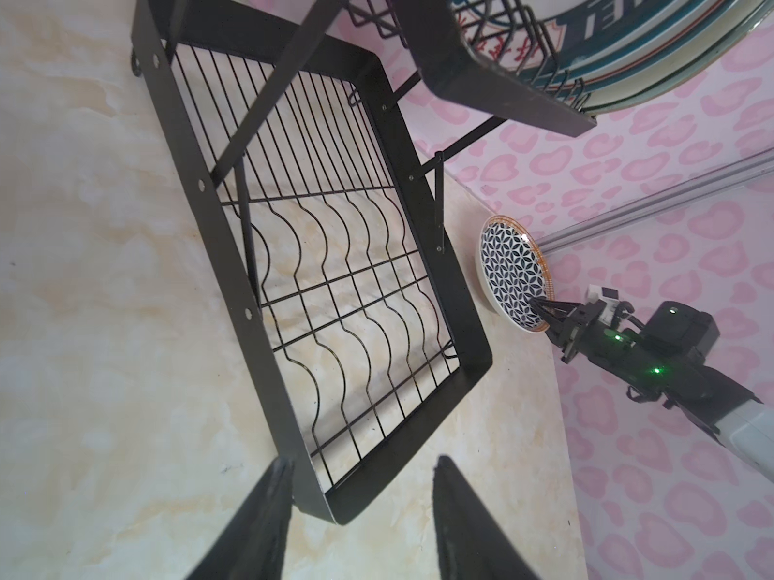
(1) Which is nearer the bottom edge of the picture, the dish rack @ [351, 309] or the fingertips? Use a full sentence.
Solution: The fingertips are closer to the bottom edge than the dish rack @ [351, 309].
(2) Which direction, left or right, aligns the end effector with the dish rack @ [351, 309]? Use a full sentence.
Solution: To bring the tool in line with the dish rack, nudge it left.
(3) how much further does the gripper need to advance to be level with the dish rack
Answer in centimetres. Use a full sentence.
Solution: Projected onto the approach axis, the distance from the fingertips to the dish rack comes to 24.9 centimeters.
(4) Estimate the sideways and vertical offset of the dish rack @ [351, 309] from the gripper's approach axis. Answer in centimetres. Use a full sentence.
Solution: The sideways and vertical offset from the gripper's axis to the dish rack @ [351, 309] is 1.2 centimeters left and 9.2 centimeters down.
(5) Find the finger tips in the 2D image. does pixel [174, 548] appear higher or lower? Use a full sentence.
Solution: In the 2D image, pixel [174, 548] appears lower than the finger tips.
